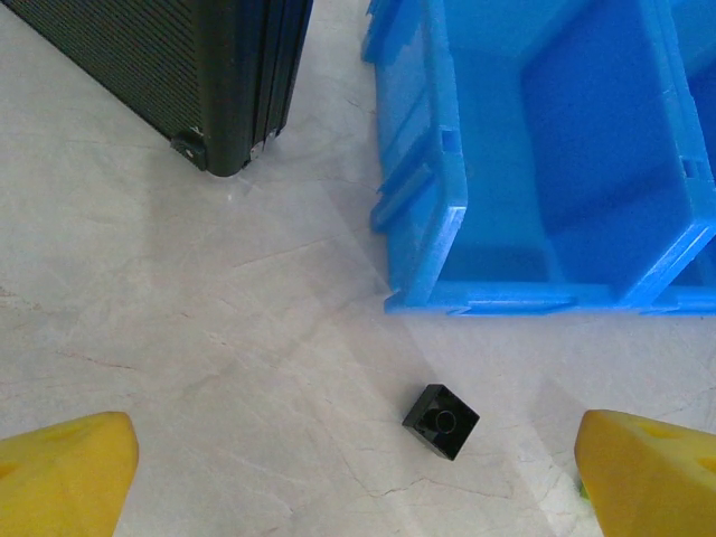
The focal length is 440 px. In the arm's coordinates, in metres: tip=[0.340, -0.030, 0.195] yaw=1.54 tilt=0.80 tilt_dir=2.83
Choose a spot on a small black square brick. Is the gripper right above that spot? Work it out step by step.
Small black square brick: pixel (441, 420)
Spot straight below the gripper: (271, 418)
Gap right in the picture ≈ 0.098 m
Gap up in the picture ≈ -0.002 m
Picture right, in the arm's axes = (cos(yaw), sin(yaw)) = (cos(1.54), sin(1.54)) = (0.031, 1.000)
Picture up, in the arm's axes = (-sin(yaw), cos(yaw)) = (-1.000, 0.031)
Move = gap right × picture right + gap up × picture up = 0.098 × (0.031, 1.000) + (-0.002) × (-1.000, 0.031) = (0.005, 0.098) m
New position = tip + move = (0.340, -0.030) + (0.005, 0.098) = (0.345, 0.068) m
Length of the move = √(0.005² + 0.098²) = 0.098 m
Lined up (within 0.02 m)? 0.098 ≥ 0.02, so no
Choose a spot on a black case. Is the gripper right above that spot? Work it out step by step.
Black case: pixel (207, 69)
Spot straight below the gripper: (271, 418)
Gap right in the picture ≈ -0.043 m
Gap up in the picture ≈ 0.135 m
Picture right, in the arm's axes = (cos(yaw), sin(yaw)) = (cos(1.54), sin(1.54)) = (0.031, 1.000)
Picture up, in the arm's axes = (-sin(yaw), cos(yaw)) = (-1.000, 0.031)
Move = gap right × picture right + gap up × picture up = -0.043 × (0.031, 1.000) + 0.135 × (-1.000, 0.031) = (-0.136, -0.039) m
New position = tip + move = (0.340, -0.030) + (-0.136, -0.039) = (0.204, -0.069) m
Length of the move = √((-0.136)² + (-0.039)²) = 0.141 m
Lined up (within 0.02 m)? 0.141 ≥ 0.02, so no
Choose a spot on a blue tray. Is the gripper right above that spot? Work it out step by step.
Blue tray: pixel (548, 187)
Spot straight below the gripper: (271, 418)
Gap right in the picture ≈ 0.198 m
Gap up in the picture ≈ 0.163 m
Picture right, in the arm's axes = (cos(yaw), sin(yaw)) = (cos(1.54), sin(1.54)) = (0.031, 1.000)
Picture up, in the arm's axes = (-sin(yaw), cos(yaw)) = (-1.000, 0.031)
Move = gap right × picture right + gap up × picture up = 0.198 × (0.031, 1.000) + 0.163 × (-1.000, 0.031) = (-0.157, 0.203) m
New position = tip + move = (0.340, -0.030) + (-0.157, 0.203) = (0.183, 0.173) m
Length of the move = √((-0.157)² + 0.203²) = 0.257 m
Lined up (within 0.02 m)? 0.257 ≥ 0.02, so no
